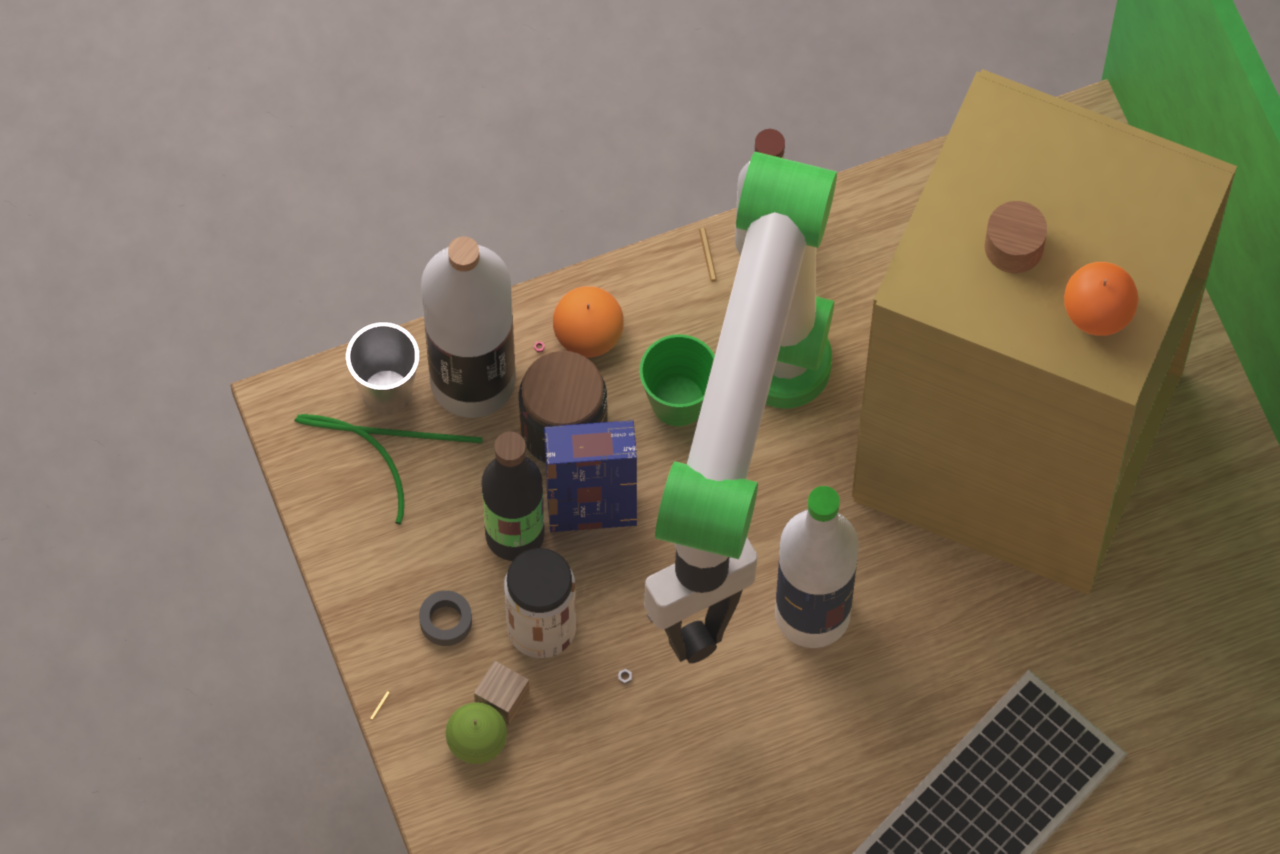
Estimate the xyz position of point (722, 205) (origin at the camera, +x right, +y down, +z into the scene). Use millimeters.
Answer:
(100, -268, 6003)

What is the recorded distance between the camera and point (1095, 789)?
489.6 cm

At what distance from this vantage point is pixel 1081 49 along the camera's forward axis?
608.5cm

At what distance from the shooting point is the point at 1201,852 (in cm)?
487.7

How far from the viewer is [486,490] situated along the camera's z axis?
4867mm

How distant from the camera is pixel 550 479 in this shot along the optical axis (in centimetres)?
487.5

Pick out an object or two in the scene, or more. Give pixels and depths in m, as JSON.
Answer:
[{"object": "cylinder", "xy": [697, 641], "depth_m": 4.791}]

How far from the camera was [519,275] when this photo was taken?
596.6 cm

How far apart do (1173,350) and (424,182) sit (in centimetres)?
144.6

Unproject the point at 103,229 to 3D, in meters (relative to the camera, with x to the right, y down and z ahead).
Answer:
(-0.647, -0.238, 5.988)

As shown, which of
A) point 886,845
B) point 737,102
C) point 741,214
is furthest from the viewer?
point 737,102

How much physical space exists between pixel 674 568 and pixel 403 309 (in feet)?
4.502

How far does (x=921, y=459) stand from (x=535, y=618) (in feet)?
1.337

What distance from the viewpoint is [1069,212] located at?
4607 mm

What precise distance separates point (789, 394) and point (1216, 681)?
1.697 ft

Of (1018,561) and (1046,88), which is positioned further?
(1046,88)

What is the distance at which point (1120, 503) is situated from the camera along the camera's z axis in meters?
5.011
